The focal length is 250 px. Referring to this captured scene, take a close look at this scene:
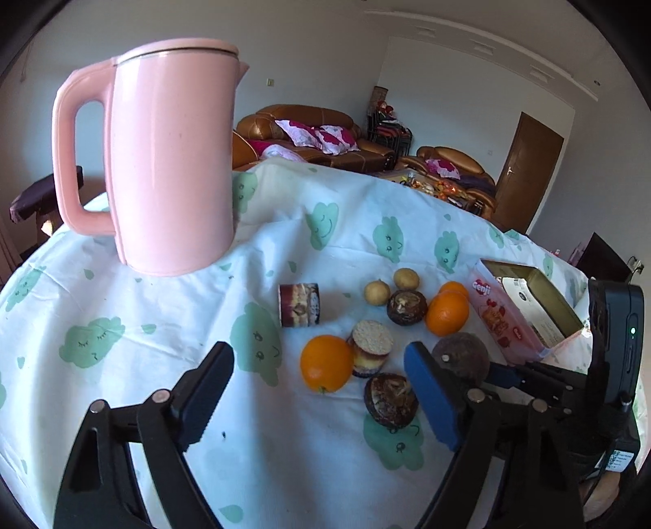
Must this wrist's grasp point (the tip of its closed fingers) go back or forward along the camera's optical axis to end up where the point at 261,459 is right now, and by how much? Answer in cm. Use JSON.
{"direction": "back", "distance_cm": 2.5}

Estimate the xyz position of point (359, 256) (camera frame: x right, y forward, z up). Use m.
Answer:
(0.049, 0.288, 0.025)

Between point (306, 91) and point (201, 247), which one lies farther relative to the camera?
point (306, 91)

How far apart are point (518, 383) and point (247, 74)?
2.840 m

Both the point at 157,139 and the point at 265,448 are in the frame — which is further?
the point at 157,139

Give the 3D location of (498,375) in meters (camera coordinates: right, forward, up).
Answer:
(0.148, 0.153, -0.080)

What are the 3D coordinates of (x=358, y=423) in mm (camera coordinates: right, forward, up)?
(27, 143, -96)

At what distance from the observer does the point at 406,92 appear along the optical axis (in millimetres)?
3301

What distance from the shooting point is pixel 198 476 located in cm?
9.1

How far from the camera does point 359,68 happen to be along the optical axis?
2905 mm

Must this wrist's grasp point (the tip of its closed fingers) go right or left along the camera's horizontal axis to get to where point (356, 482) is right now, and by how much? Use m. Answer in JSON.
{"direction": "right", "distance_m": 0.023}

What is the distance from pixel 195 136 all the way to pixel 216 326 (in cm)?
15.2

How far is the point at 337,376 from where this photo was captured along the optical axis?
0.146m

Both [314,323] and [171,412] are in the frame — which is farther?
[314,323]

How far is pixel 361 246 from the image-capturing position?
0.301 meters

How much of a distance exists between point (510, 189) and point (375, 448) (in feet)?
15.437

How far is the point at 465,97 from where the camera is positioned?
9.133 ft

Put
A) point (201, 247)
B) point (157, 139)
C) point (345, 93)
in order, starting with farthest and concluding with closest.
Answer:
point (345, 93), point (201, 247), point (157, 139)

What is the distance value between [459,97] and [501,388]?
466.7 centimetres

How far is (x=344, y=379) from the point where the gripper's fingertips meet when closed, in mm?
40

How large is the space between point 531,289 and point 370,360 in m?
0.392

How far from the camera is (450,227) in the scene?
32.4 centimetres

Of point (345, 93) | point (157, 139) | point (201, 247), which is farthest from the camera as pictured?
point (345, 93)

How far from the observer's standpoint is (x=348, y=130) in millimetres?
3111

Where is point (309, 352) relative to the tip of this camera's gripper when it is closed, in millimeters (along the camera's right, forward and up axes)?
(-6, 22, -12)

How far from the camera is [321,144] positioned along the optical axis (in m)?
2.266

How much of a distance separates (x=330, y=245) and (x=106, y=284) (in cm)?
25.4
